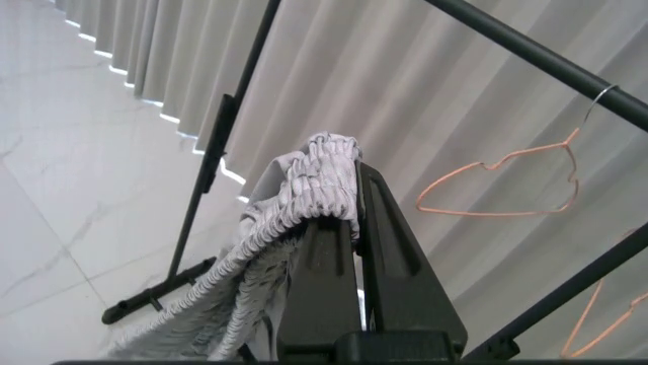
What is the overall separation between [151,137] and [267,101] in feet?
2.211

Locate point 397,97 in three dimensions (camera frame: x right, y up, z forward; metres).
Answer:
(0.271, 0.308, 1.184)

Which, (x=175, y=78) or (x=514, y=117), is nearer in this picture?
(x=514, y=117)

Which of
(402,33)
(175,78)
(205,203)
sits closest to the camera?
(402,33)

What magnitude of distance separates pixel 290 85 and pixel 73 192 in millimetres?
949

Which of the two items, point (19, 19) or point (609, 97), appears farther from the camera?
point (19, 19)

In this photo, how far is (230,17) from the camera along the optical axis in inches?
59.36

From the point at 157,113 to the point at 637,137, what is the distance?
2.075 metres

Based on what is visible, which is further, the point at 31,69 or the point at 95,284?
the point at 31,69

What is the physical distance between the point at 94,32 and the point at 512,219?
255.5 cm

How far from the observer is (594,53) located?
2.884 ft

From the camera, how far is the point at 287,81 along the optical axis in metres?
1.427

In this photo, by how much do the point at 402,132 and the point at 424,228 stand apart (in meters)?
0.371

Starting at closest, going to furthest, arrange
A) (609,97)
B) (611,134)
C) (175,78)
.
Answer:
1. (609,97)
2. (611,134)
3. (175,78)

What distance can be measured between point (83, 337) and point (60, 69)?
1579mm

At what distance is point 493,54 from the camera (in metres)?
1.002

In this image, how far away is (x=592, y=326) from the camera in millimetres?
1015

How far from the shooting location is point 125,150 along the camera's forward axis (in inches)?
60.44

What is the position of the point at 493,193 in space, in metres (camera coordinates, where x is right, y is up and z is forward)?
(0.563, -0.034, 1.072)

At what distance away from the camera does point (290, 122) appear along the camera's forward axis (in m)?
1.461

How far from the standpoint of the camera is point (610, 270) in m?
0.463

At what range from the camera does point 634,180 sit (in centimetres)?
89.5

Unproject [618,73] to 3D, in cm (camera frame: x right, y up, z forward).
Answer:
(79.2, 29.3, 86.5)
